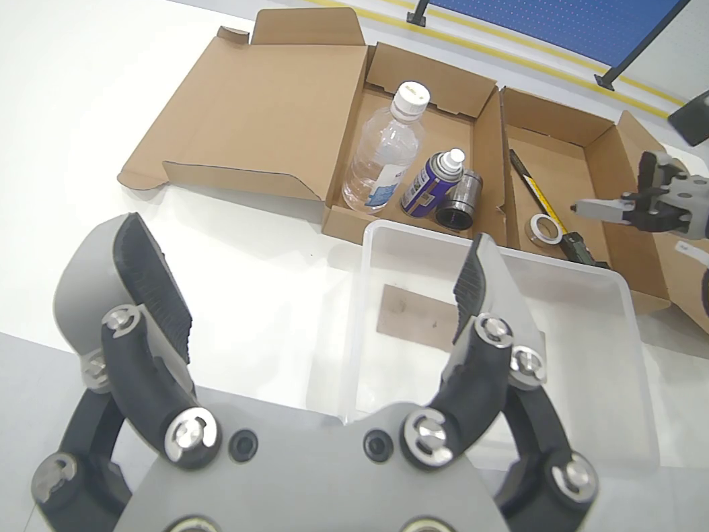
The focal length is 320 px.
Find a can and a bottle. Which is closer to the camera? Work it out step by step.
Can: pixel (431, 184), depth ≈ 38.0 cm
Bottle: pixel (383, 152), depth ≈ 32.9 cm
Depths: 32.9 < 38.0
Answer: bottle
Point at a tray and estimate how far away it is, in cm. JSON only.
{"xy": [633, 334], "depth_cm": 30.7}
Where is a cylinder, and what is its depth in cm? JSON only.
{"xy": [460, 197], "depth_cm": 41.3}
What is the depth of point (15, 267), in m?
0.35
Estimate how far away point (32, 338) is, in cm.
31.7
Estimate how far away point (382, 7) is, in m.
2.19
